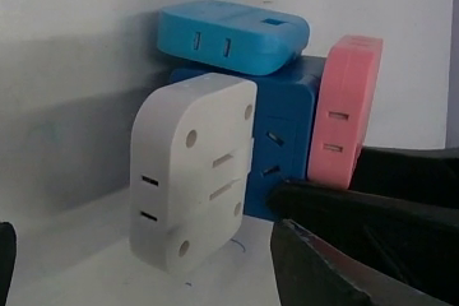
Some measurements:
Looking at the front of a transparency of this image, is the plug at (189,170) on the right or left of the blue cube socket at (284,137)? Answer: left
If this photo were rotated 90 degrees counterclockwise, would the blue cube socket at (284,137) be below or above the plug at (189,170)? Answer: above
